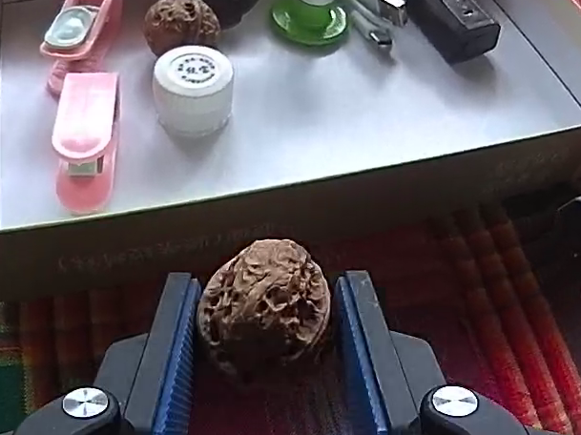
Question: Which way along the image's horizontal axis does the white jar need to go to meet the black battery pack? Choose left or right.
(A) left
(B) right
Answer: B

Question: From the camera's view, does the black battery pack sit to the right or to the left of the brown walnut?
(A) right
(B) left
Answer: A

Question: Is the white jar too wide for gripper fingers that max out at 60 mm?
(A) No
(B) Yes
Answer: A

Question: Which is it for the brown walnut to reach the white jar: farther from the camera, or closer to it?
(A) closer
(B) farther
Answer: B

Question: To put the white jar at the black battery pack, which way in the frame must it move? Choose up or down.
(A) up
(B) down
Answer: A

